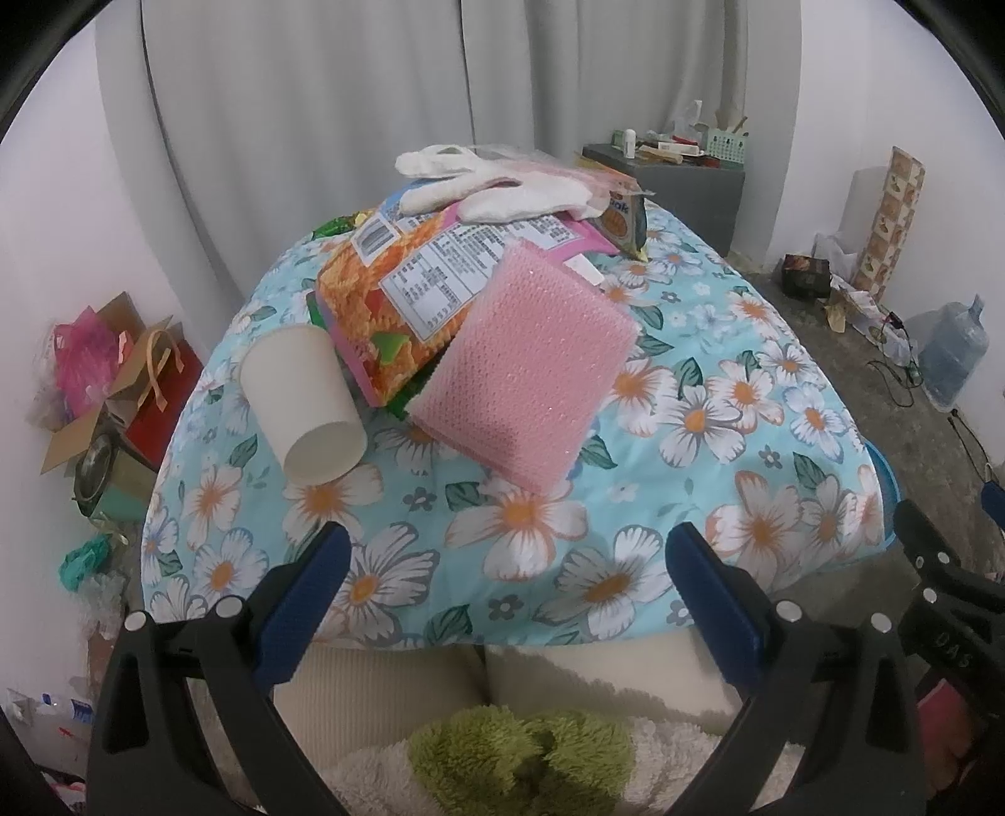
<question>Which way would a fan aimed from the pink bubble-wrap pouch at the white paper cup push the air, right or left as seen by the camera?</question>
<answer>Left.</answer>
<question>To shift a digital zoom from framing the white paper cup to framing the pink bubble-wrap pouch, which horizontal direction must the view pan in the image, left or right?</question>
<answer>Right.</answer>
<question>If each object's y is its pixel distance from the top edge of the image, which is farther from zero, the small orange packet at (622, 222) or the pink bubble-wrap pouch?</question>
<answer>The pink bubble-wrap pouch.</answer>
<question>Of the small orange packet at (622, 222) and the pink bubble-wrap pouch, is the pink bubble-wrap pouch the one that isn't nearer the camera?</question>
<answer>No.</answer>
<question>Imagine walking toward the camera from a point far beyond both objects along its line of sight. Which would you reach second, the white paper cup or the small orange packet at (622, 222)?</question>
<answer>The white paper cup.</answer>
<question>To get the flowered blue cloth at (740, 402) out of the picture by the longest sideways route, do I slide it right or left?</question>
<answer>Left.</answer>
